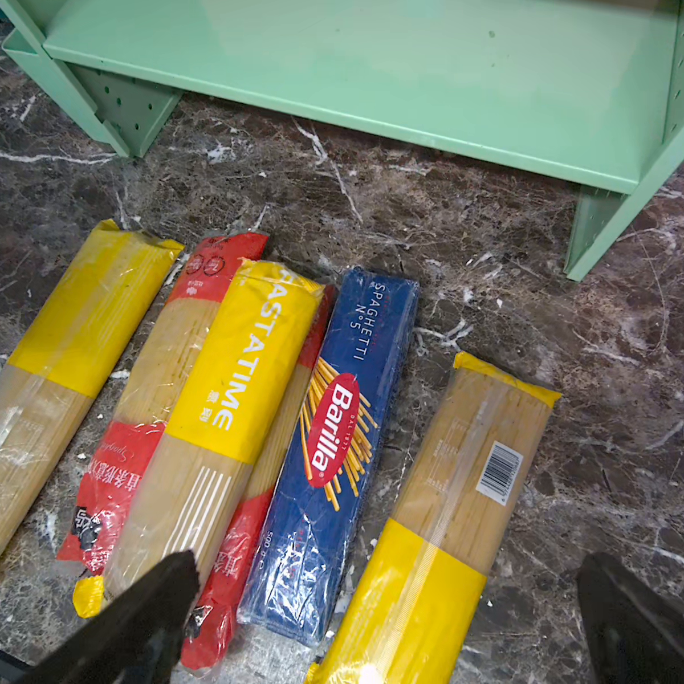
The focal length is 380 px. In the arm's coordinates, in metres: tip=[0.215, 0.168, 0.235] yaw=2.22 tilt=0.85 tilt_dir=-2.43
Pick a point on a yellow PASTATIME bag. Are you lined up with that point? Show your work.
Yellow PASTATIME bag: pixel (34, 404)
Going straight down, the gripper lands at: (402, 537)
Gap right in the image ≈ -0.302 m
Gap up in the image ≈ 0.095 m
Image right, in the arm's axes = (cos(yaw), sin(yaw)) = (cos(2.22), sin(2.22)) = (-0.605, 0.797)
Image up, in the arm's axes = (-sin(yaw), cos(yaw)) = (-0.797, -0.605)
Move = gap right × image right + gap up × image up = -0.302 × (-0.605, 0.797) + 0.095 × (-0.797, -0.605) = (0.107, -0.298) m
Target = tip + move = (0.215, 0.168) + (0.107, -0.298) = (0.322, -0.130) m
Distance to move = √(0.107² + (-0.298)²) = 0.317 m
Lined up (within 0.02 m)? 0.317 ≥ 0.02, so no
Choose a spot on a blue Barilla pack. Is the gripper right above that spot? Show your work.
Blue Barilla pack: pixel (289, 599)
Going straight down, the gripper lands at: (402, 537)
Gap right in the image ≈ -0.076 m
Gap up in the image ≈ -0.035 m
Image right, in the arm's axes = (cos(yaw), sin(yaw)) = (cos(2.22), sin(2.22)) = (-0.605, 0.797)
Image up, in the arm's axes = (-sin(yaw), cos(yaw)) = (-0.797, -0.605)
Move = gap right × image right + gap up × image up = -0.076 × (-0.605, 0.797) + (-0.035) × (-0.797, -0.605) = (0.074, -0.039) m
Target = tip + move = (0.215, 0.168) + (0.074, -0.039) = (0.289, 0.129) m
Distance to move = √(0.074² + (-0.039)²) = 0.084 m
Lined up (within 0.02 m)? 0.084 ≥ 0.02, so no
